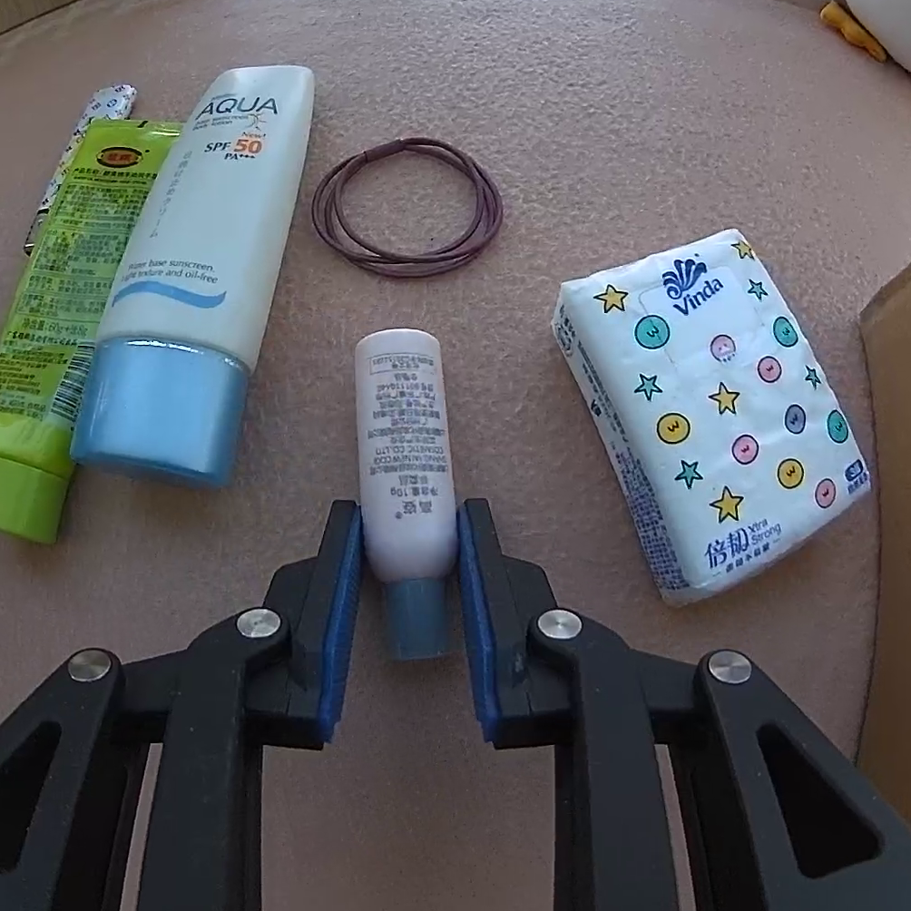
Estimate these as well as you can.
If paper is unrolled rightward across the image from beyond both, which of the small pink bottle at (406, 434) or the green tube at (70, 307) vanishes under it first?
The green tube.

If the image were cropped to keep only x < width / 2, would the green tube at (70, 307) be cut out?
No.

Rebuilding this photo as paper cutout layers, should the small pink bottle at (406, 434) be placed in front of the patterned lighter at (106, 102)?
Yes.

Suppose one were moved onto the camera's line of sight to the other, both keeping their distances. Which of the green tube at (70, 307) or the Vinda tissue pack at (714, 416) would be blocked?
The green tube.

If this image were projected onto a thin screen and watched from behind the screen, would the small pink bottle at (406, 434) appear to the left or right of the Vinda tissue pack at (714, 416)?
Right.

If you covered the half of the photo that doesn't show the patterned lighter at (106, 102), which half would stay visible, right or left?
Left.

